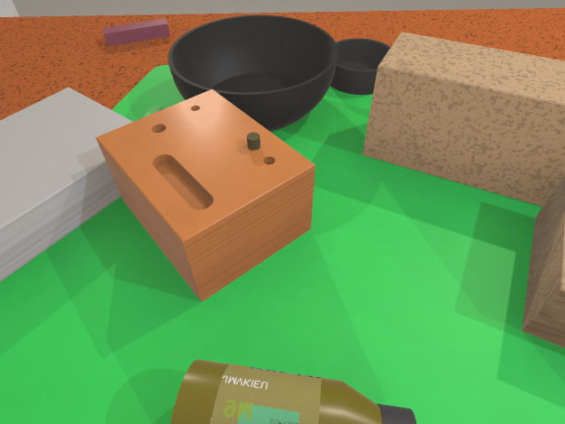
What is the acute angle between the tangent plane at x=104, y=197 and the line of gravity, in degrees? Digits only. 0
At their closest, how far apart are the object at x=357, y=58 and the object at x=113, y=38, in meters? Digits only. 0.199
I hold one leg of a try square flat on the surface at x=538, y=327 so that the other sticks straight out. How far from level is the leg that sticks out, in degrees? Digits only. 0
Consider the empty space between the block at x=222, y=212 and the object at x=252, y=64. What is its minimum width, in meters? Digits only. 0.005
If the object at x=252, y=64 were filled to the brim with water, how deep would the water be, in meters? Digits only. 0.047
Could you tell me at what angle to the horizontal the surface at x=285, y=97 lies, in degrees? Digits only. 87
